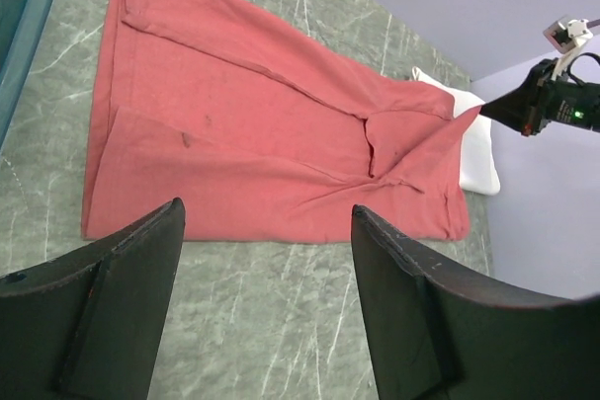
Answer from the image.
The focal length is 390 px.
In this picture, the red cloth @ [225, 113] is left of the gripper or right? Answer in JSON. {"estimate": "left"}
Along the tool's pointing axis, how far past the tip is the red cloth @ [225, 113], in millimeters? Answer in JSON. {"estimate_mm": 239}
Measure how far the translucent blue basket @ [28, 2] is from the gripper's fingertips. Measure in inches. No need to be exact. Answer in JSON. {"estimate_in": 9}
